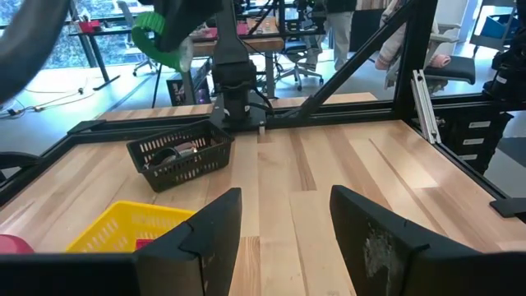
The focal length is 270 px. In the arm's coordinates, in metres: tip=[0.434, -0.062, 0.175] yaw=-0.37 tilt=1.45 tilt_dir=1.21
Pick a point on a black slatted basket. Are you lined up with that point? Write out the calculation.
Black slatted basket: pixel (167, 175)
Spot straight below the gripper: below the image
Error right in the image: about -0.175 m
Error up in the image: about 0.267 m
Image right, in the arm's axes = (cos(yaw), sin(yaw)) = (cos(-0.37), sin(-0.37)) = (0.932, -0.362)
Image up, in the arm's axes = (-sin(yaw), cos(yaw)) = (0.362, 0.932)
Move = error right * image right + error up * image up = -0.175 * (0.932, -0.362) + 0.267 * (0.362, 0.932) = (-0.066, 0.312) m
Target = tip + move = (0.434, -0.062) + (-0.066, 0.312) = (0.368, 0.250) m
Length of the move = sqrt((-0.066)^2 + 0.312^2) = 0.319 m
Lined up (within 0.02 m)? 0.319 >= 0.02, so no
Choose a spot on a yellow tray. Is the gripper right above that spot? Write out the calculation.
Yellow tray: pixel (132, 221)
Spot straight below the gripper: below the image
Error right in the image: about -0.176 m
Error up in the image: about 0.152 m
Image right, in the arm's axes = (cos(yaw), sin(yaw)) = (cos(-0.37), sin(-0.37)) = (0.932, -0.362)
Image up, in the arm's axes = (-sin(yaw), cos(yaw)) = (0.362, 0.932)
Move = error right * image right + error up * image up = -0.176 * (0.932, -0.362) + 0.152 * (0.362, 0.932) = (-0.109, 0.205) m
Target = tip + move = (0.434, -0.062) + (-0.109, 0.205) = (0.325, 0.143) m
Length of the move = sqrt((-0.109)^2 + 0.205^2) = 0.232 m
Lined up (within 0.02 m)? 0.232 >= 0.02, so no
